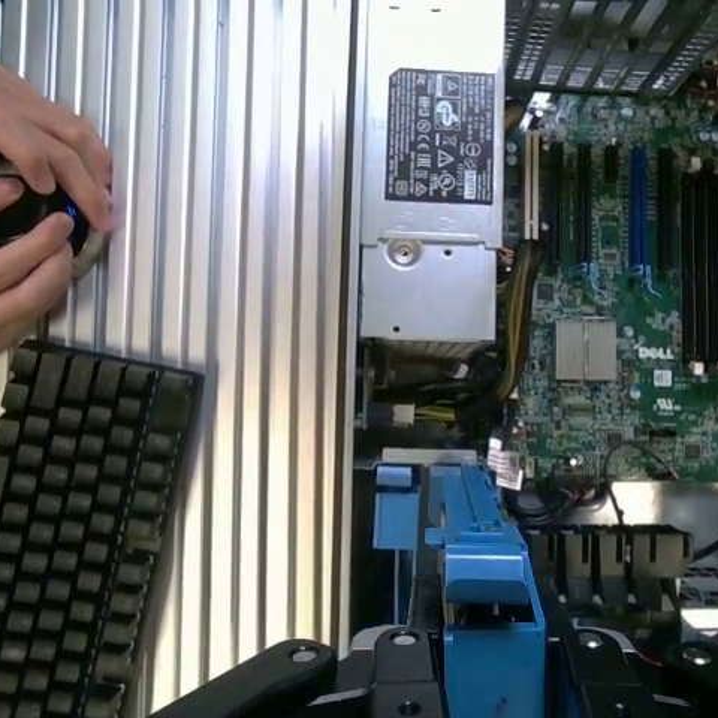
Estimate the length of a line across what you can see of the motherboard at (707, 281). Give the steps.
True size ≈ 28.4 cm
Opposite edges: (706, 96), (709, 480)
Size in the image = √((709 − 706)² + (480 − 96)²) = 384 px
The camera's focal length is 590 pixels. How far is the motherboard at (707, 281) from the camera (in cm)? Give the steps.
Distance = focal length × true size / size in the image = 590 × 28.4 / 384 = 43.6 cm
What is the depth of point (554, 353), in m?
0.414
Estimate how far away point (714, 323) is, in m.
0.424
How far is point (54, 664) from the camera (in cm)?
37.5
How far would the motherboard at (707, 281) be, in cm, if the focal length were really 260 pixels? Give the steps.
Distance = focal length × true size / size in the image = 260 × 28.4 / 384 = 19.2 cm
